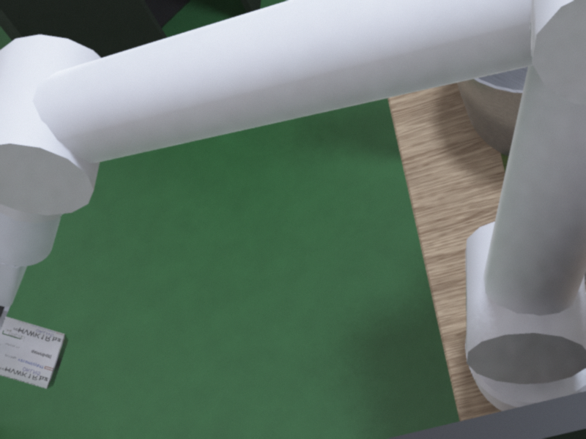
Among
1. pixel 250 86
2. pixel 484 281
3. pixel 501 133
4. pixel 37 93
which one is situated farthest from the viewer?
pixel 501 133

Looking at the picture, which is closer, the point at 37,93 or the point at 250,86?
the point at 250,86

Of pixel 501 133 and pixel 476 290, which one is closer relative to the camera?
pixel 476 290

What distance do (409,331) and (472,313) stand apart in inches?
43.25

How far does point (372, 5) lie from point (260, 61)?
0.082 metres

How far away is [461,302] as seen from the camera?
3.159 ft

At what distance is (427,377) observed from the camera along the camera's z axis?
1.836m

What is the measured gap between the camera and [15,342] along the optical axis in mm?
956

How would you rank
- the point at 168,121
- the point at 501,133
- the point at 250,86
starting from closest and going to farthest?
the point at 250,86, the point at 168,121, the point at 501,133

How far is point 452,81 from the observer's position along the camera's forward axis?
58.2 centimetres

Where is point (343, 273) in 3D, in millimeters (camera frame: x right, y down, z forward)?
(96, 103, 2006)

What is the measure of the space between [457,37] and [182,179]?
174.5 centimetres

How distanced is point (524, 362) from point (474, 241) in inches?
4.06

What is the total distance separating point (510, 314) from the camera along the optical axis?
2.543 feet

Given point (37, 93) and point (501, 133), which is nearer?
point (37, 93)

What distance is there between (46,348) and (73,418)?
43.88 inches

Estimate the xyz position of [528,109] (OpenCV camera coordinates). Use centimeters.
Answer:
(13.6, -6.4, 60.6)

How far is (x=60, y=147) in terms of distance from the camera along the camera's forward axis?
29.10 inches

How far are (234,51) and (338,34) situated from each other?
0.076m

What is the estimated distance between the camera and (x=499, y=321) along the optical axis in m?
0.777

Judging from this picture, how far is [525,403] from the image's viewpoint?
2.810ft

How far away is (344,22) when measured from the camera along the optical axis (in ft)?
1.927

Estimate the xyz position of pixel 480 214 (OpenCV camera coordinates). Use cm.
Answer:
(18.0, -0.5, 100.6)
